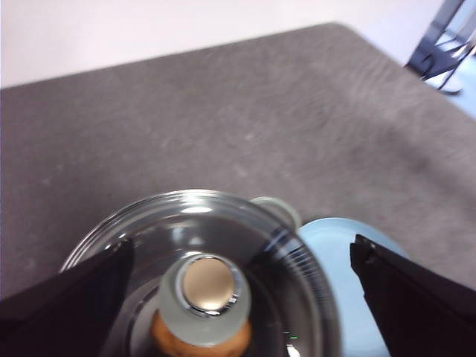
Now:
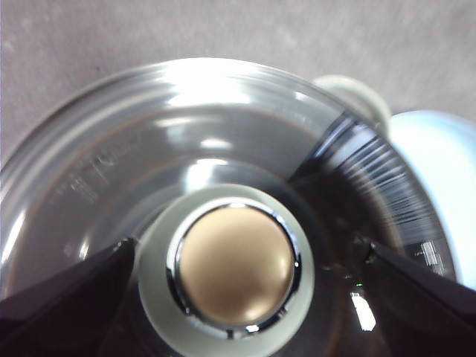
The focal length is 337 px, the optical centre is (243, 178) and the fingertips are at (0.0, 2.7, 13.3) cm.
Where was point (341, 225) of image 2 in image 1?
[279, 294]
